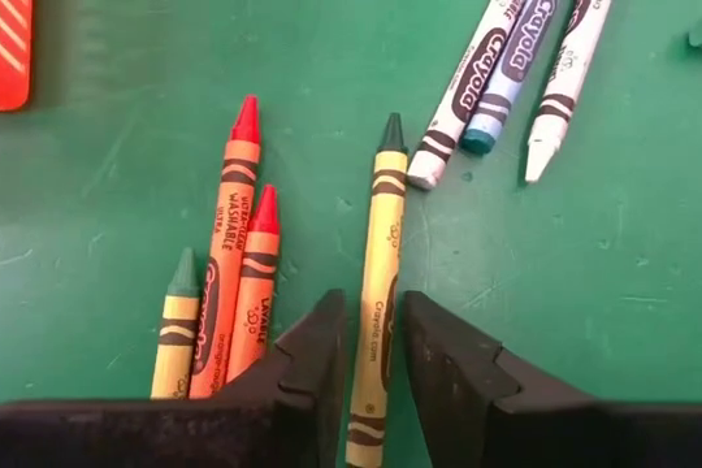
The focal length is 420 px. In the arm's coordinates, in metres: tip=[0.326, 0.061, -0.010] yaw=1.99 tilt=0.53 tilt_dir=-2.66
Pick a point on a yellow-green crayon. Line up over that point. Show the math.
Yellow-green crayon: at (376, 274)
Spot straight below the gripper: (376, 311)
Error right in the image ≈ 0.000 m
Error up in the image ≈ 0.009 m
Image right, in the arm's axes = (cos(yaw), sin(yaw)) = (cos(1.99), sin(1.99)) = (-0.407, 0.913)
Image up, in the arm's axes = (-sin(yaw), cos(yaw)) = (-0.913, -0.407)
Move = error right * image right + error up * image up = 0.000 * (-0.407, 0.913) + 0.009 * (-0.913, -0.407) = (-0.008, -0.004) m
New position = tip + move = (0.326, 0.061) + (-0.008, -0.004) = (0.318, 0.057) m
Distance to move = sqrt((-0.008)^2 + (-0.004)^2) = 0.009 m
Lined up before moving (within 0.02 m)? 0.009 < 0.02, so yes
